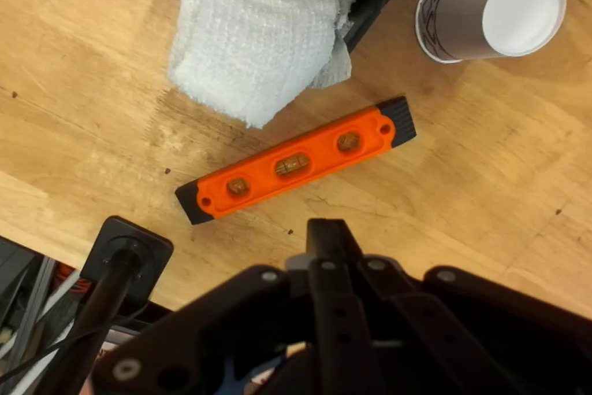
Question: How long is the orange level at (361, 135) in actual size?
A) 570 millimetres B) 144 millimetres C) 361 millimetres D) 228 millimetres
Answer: D

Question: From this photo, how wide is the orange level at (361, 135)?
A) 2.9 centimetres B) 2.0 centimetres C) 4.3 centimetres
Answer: C

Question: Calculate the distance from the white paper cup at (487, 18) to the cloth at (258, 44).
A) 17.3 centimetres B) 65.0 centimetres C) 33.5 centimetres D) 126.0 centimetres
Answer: A

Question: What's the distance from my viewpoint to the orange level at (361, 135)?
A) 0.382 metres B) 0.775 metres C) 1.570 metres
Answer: A

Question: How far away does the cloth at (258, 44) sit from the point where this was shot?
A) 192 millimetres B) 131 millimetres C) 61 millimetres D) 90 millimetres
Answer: A

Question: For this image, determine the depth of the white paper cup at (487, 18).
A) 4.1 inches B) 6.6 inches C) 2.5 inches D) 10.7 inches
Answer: D

